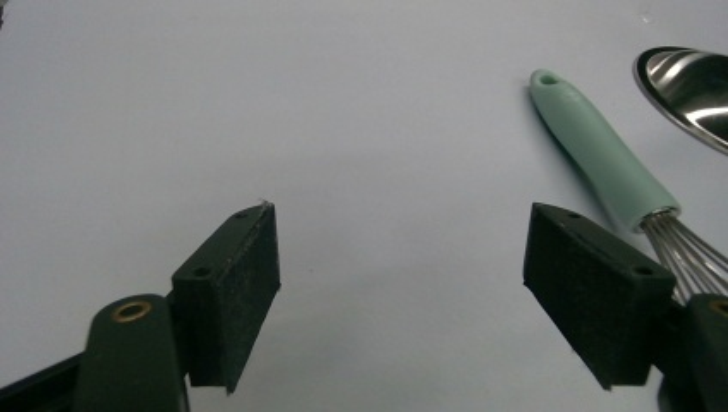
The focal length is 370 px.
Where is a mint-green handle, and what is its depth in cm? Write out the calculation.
Position in the image: (632, 194)
Edges: (578, 165), (615, 134)
Size in the image = sqrt((615 - 578)**2 + (165 - 134)**2) = 48 px
Real size ~ 2.4 cm
Distance = focal length * real size / size in the image = 370 * 2.4 / 48 = 18.5 cm
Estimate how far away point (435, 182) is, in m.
0.190
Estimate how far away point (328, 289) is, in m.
0.149
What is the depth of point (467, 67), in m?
0.259
